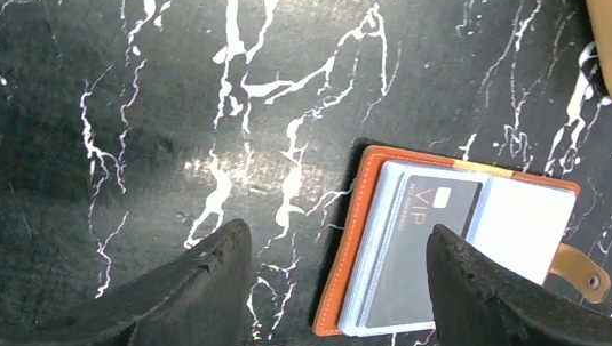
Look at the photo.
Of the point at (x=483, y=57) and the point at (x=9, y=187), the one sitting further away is the point at (x=483, y=57).
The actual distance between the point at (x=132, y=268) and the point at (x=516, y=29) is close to twenty-two centimetres.
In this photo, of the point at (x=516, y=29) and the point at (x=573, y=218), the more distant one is the point at (x=573, y=218).
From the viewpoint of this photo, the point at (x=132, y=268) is twenty-two centimetres away.
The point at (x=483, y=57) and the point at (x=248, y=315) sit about eighteen centimetres from each other.
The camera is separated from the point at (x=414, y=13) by twenty-three centimetres.
